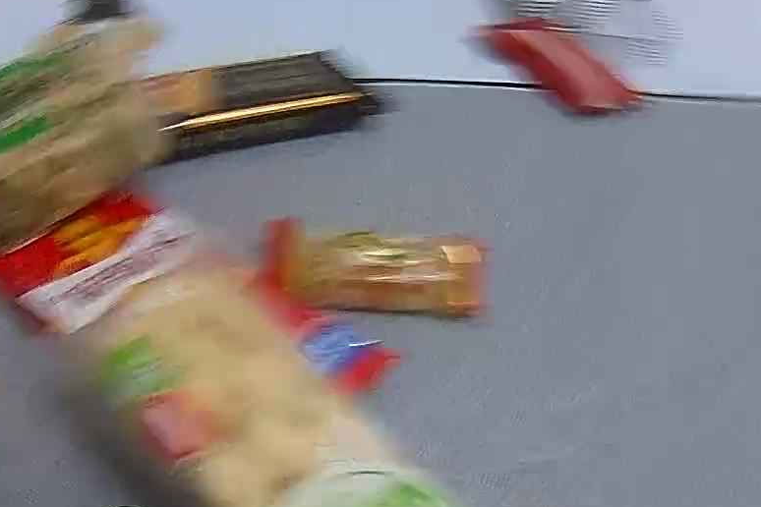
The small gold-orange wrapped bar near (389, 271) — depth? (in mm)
~211mm
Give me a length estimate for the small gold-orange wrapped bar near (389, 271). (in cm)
~6.7cm
